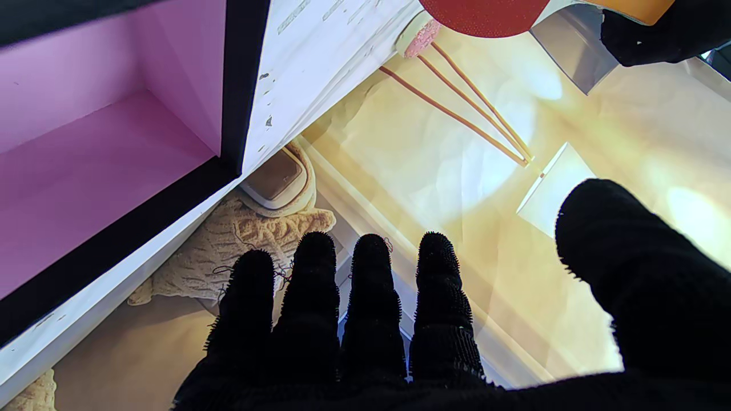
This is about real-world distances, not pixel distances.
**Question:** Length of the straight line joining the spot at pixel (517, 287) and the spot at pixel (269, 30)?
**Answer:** Taking depth into account, the spot at pixel (517, 287) and the spot at pixel (269, 30) are 57.9 cm apart.

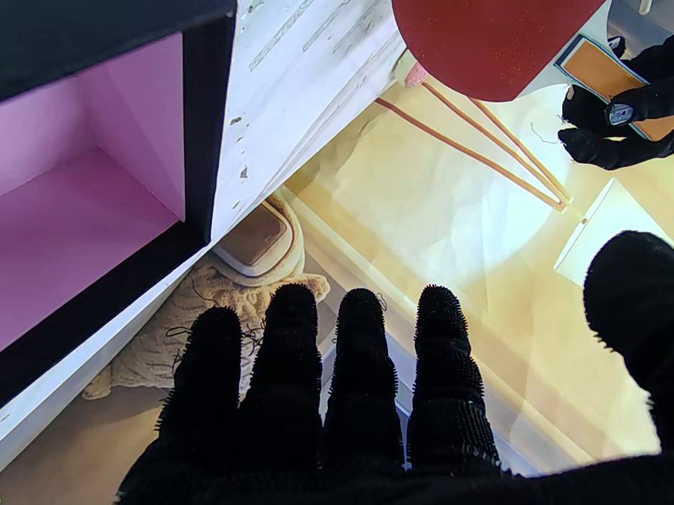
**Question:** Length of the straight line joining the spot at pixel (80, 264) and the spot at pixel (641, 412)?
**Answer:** Taking depth into account, the spot at pixel (80, 264) and the spot at pixel (641, 412) are 72.9 cm apart.

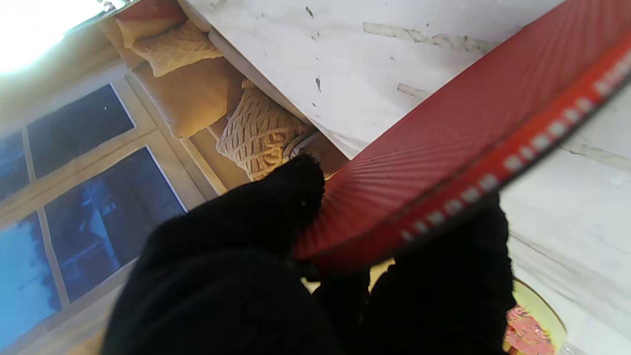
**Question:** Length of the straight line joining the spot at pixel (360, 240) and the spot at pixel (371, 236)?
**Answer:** Taking depth into account, the spot at pixel (360, 240) and the spot at pixel (371, 236) are 0.3 cm apart.

